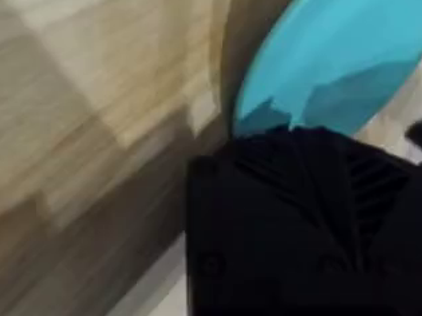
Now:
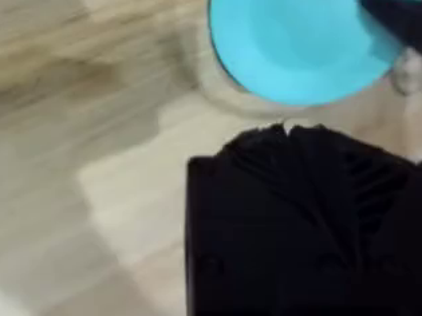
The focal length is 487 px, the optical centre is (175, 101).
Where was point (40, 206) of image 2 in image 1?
out of view
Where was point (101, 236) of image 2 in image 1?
out of view
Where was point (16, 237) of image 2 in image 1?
out of view
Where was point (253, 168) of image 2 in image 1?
on the gripper
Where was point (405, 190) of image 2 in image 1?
on the gripper
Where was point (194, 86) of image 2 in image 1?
hidden
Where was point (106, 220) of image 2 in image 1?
out of view
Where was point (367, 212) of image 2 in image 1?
on the gripper
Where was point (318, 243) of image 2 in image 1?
on the gripper
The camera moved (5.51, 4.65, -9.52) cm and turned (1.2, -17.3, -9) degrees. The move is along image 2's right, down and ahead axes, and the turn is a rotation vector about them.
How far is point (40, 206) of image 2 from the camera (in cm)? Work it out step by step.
In image 1: out of view, so can't triangulate
Depth by eye ≈ 24.9 cm
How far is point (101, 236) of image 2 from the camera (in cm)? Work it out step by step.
In image 1: out of view, so can't triangulate
Depth by eye ≈ 27.8 cm
